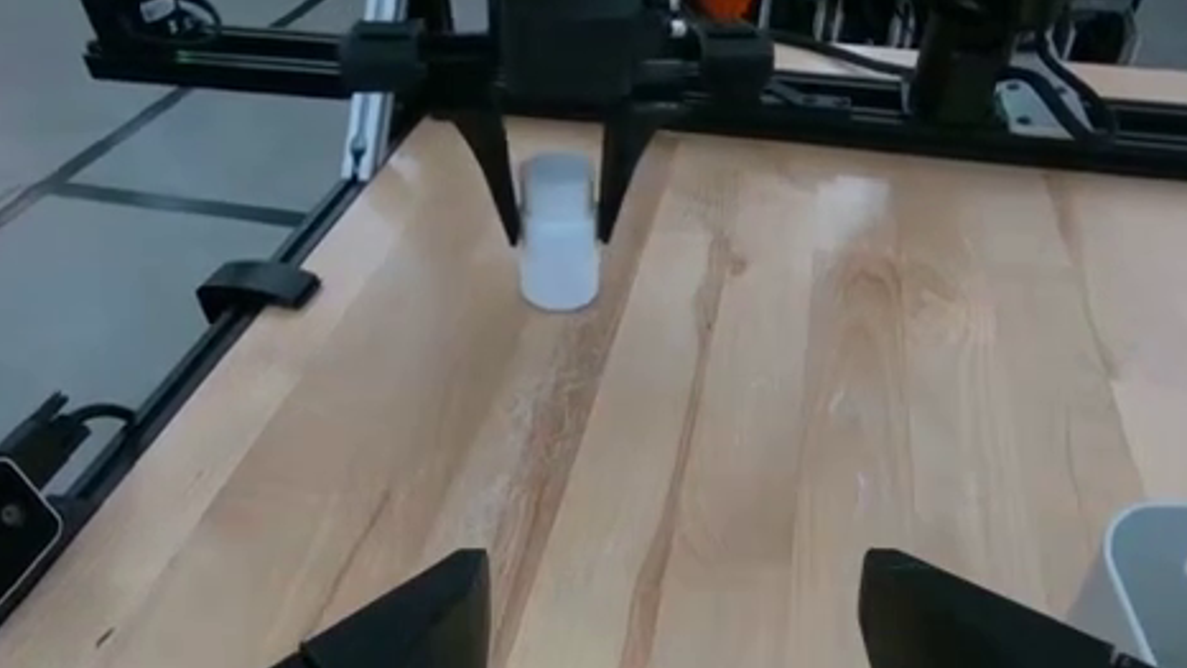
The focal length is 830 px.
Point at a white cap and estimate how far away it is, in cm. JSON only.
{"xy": [556, 172], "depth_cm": 37.4}
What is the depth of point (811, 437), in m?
0.361
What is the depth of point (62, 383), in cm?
167.0
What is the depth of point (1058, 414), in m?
0.370
